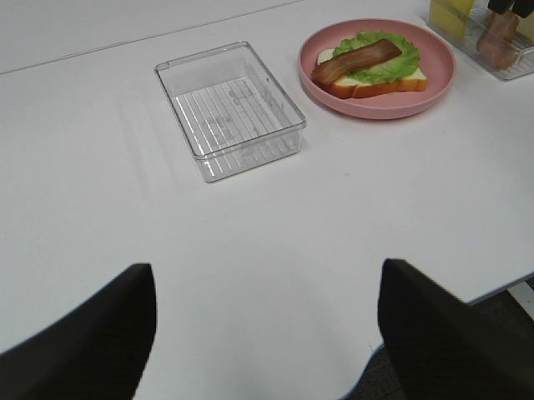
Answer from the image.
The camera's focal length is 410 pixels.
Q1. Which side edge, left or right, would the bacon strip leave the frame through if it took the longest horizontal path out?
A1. left

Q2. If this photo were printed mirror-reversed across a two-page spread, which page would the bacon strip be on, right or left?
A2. left

